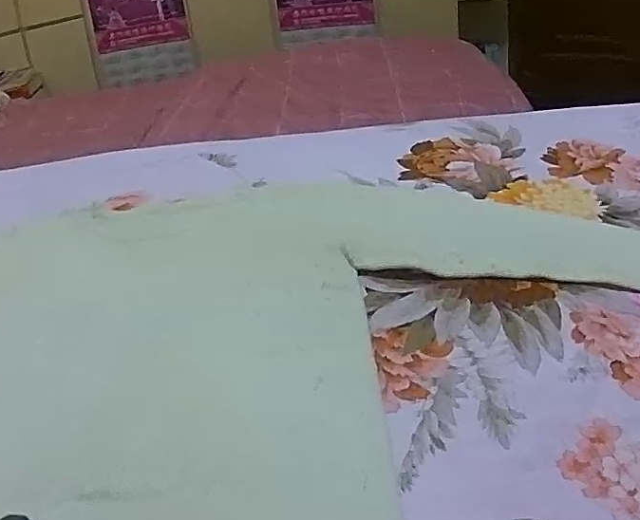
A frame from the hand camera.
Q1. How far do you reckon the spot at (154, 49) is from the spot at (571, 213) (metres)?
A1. 2.543 m

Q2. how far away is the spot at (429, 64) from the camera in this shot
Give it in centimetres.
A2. 209.8 cm

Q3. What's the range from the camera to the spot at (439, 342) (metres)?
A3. 0.509 m

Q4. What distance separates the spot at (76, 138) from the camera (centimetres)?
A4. 200.6 cm

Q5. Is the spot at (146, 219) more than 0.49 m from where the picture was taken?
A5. yes

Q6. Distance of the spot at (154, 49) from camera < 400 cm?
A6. yes

